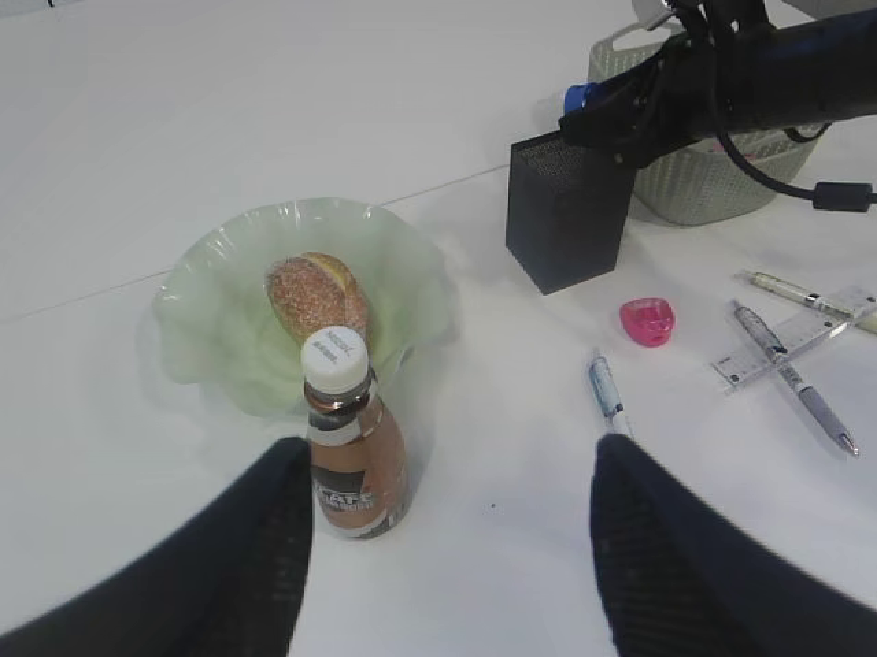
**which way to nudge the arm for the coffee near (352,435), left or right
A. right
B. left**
B

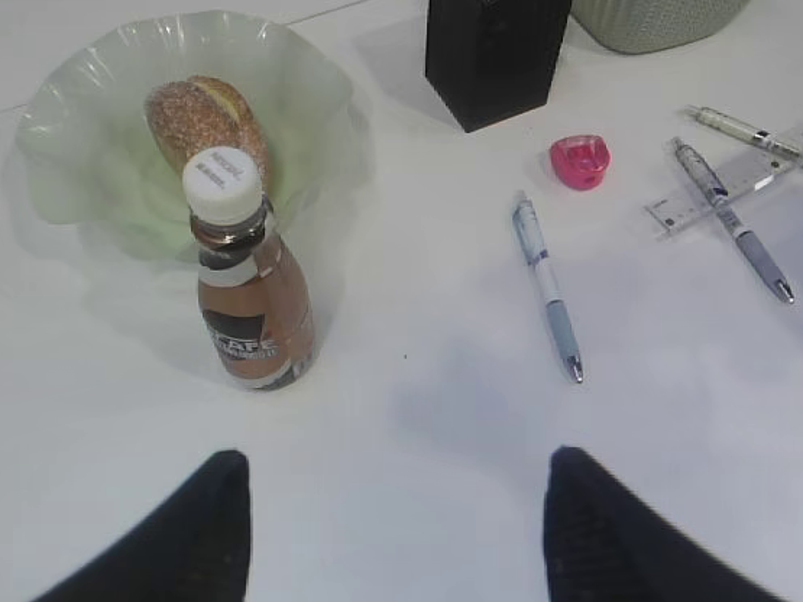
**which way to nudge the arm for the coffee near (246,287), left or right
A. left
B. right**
A

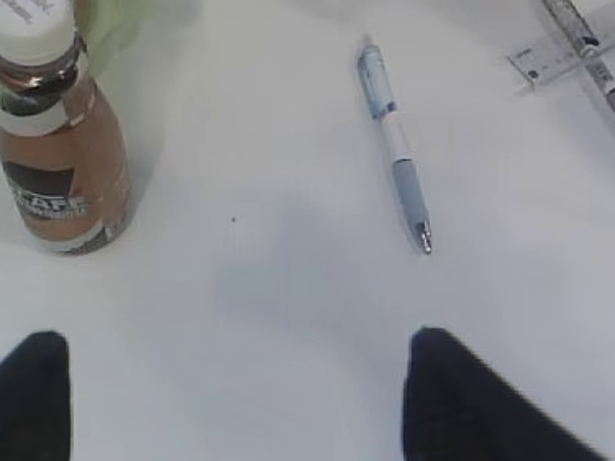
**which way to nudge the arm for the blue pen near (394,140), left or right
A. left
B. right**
B

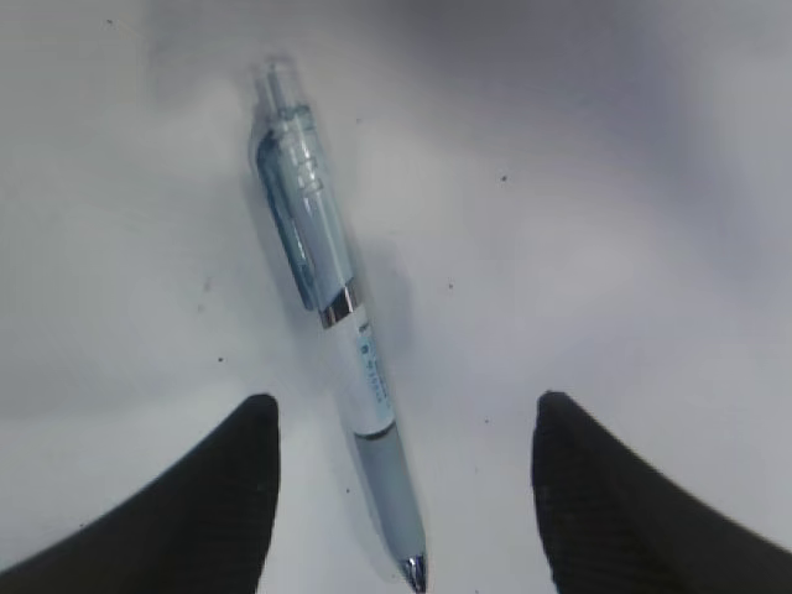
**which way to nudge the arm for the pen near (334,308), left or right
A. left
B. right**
A

